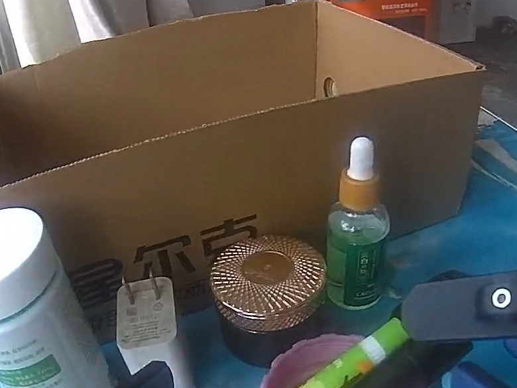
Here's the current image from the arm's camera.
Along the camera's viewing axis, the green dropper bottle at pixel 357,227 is 25.9 cm out.
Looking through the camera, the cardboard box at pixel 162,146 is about 21.3 cm away.
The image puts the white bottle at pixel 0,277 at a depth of 15.3 cm.
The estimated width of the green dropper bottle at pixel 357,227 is 3.3 cm.
